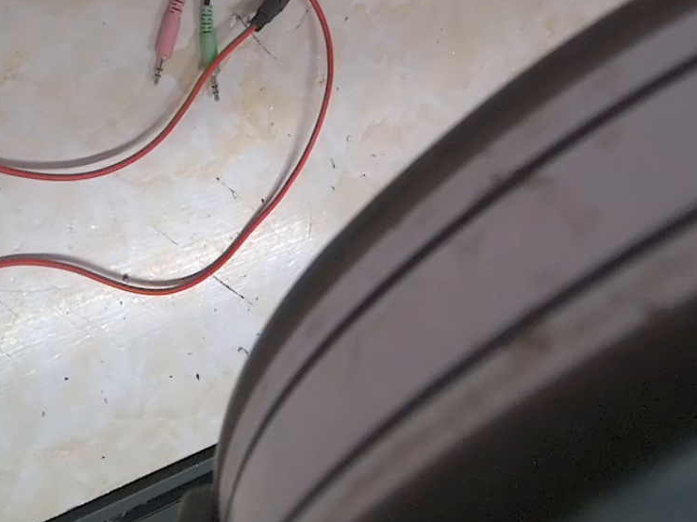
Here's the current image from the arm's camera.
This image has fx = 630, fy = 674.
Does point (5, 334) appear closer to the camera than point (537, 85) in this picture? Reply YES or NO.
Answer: NO
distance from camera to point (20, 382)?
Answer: 322 mm
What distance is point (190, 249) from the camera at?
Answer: 354 mm
